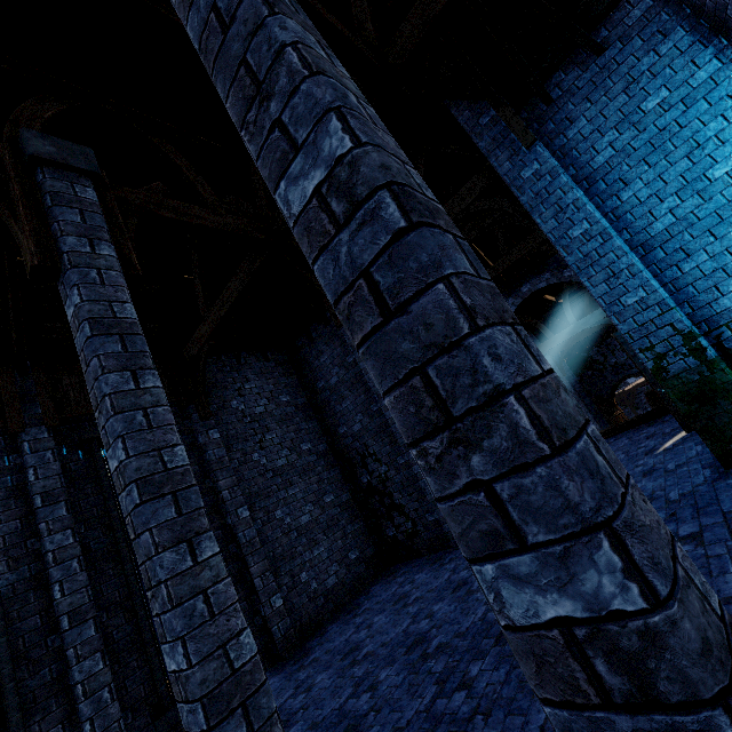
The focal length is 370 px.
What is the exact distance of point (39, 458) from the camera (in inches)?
251

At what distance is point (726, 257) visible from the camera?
5.55 metres

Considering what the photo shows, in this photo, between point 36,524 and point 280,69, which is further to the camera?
point 36,524

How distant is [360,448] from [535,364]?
9.56 metres

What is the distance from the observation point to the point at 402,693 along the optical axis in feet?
14.1

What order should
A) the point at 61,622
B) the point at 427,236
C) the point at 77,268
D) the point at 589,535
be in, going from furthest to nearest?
the point at 61,622, the point at 77,268, the point at 427,236, the point at 589,535

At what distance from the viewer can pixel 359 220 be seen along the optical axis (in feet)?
4.32

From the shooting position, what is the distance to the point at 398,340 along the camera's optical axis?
4.14 ft

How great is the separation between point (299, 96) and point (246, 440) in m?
8.80

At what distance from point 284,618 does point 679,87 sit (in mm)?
11801

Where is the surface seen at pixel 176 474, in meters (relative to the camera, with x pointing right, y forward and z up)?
(-1.66, 3.21, -0.95)

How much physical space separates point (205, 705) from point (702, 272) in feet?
26.6

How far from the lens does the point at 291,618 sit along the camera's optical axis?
7.77 m

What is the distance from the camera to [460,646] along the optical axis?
461 centimetres

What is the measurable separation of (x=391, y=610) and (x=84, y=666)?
4.93 m

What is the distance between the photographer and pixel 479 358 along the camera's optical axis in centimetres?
110

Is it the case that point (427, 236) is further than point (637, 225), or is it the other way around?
point (637, 225)

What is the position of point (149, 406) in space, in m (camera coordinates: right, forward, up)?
(-1.99, 3.37, -0.37)

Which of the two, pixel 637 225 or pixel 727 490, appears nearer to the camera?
pixel 727 490

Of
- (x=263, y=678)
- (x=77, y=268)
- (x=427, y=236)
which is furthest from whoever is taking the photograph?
(x=77, y=268)

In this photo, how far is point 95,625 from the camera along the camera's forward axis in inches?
227

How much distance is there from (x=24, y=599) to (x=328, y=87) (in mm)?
8069

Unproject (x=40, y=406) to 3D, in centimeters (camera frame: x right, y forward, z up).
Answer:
(-599, 674, -75)
